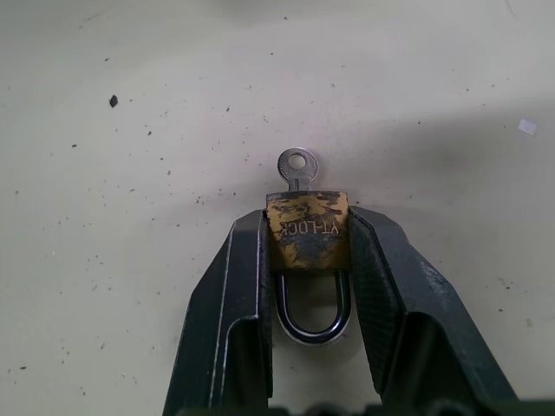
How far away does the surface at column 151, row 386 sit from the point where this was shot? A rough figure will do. Roughly 0.09 metres
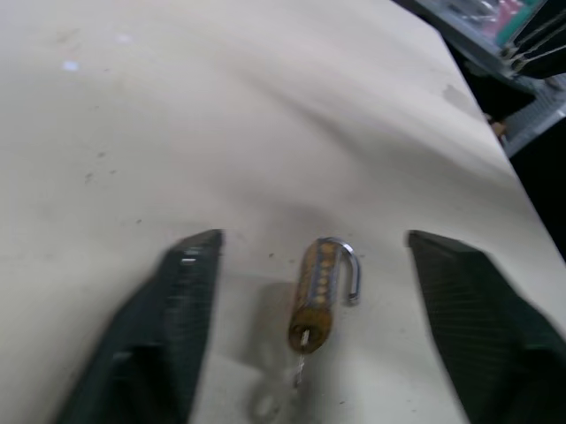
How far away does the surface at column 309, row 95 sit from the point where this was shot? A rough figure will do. Roughly 0.20 metres
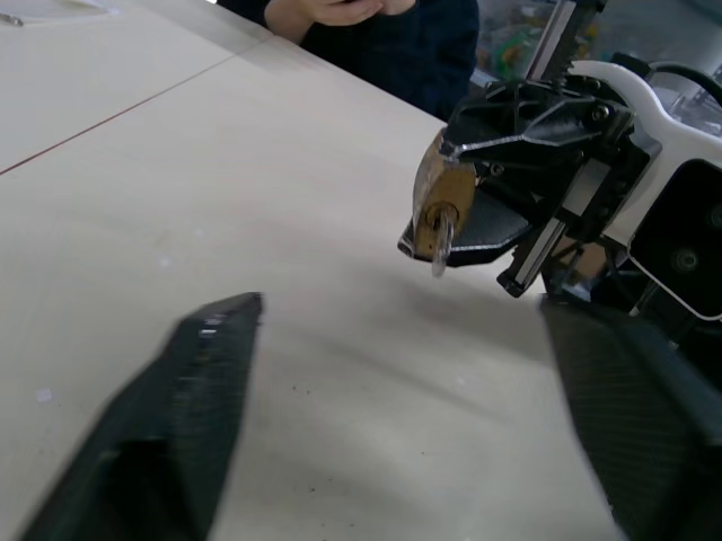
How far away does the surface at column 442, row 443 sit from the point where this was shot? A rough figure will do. Roughly 0.22 metres
